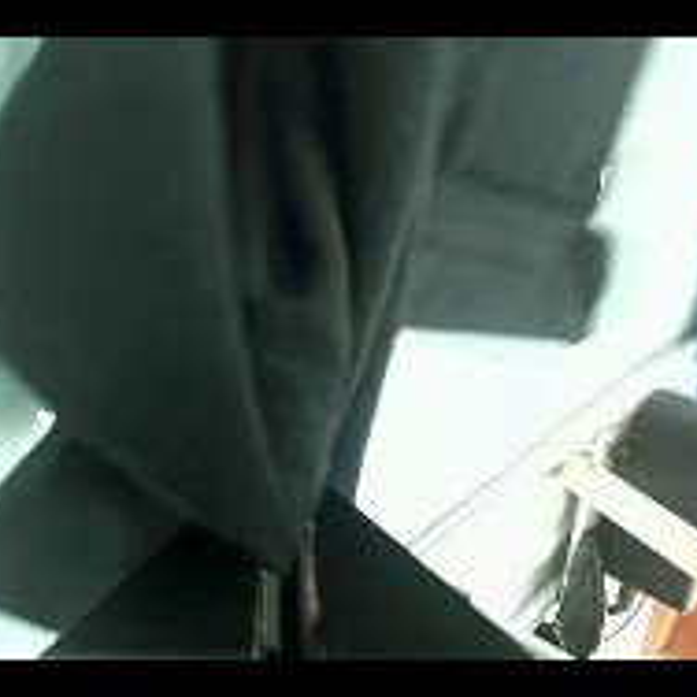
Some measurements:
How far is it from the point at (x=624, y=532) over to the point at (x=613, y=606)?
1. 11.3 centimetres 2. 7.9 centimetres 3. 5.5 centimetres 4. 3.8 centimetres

1

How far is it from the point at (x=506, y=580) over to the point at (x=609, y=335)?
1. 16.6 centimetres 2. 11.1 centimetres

1

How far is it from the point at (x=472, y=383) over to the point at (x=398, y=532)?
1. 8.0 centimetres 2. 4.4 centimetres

1

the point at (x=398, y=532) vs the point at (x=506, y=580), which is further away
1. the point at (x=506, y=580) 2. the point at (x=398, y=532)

1

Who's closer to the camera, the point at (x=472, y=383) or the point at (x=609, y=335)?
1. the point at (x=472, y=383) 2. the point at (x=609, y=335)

1

